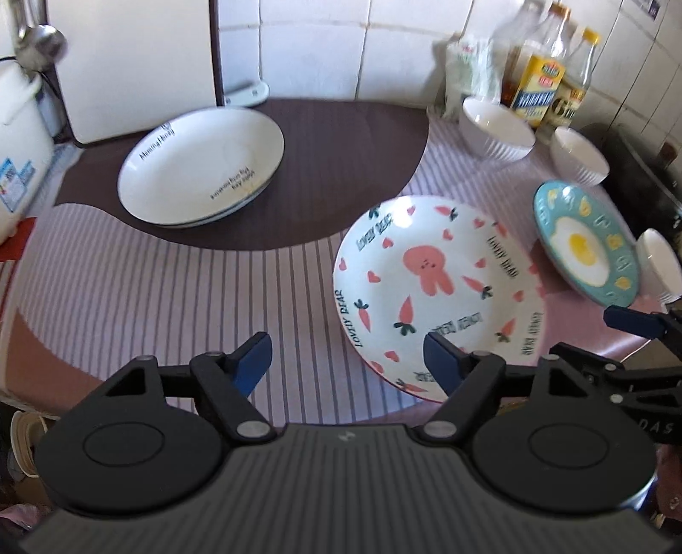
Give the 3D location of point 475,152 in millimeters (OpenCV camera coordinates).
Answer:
(179, -158, 391)

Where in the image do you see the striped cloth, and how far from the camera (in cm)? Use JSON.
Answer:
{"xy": [171, 281], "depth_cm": 25.0}

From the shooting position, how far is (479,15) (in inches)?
13.03

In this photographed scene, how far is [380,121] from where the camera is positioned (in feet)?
1.362

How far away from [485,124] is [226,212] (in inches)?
14.71

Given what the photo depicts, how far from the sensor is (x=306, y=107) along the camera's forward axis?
417 millimetres

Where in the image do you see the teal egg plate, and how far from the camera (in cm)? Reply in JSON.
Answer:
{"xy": [586, 249], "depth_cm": 33.5}

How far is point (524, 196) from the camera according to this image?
0.370 m

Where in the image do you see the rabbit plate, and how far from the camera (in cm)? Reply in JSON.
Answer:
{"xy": [435, 294], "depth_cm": 27.3}

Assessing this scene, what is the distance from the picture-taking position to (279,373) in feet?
0.736

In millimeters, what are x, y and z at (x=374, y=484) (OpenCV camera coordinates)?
(5, 37, 46)

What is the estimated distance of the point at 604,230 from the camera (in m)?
0.349

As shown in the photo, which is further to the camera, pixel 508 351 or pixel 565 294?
pixel 565 294

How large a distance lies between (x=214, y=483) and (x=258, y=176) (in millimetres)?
315

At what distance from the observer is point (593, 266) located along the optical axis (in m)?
0.321

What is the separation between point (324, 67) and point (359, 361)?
400mm

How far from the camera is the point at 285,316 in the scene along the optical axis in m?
0.249

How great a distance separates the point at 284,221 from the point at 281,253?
0.121ft

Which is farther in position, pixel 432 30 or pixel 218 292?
pixel 432 30

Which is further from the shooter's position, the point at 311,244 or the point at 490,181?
the point at 490,181
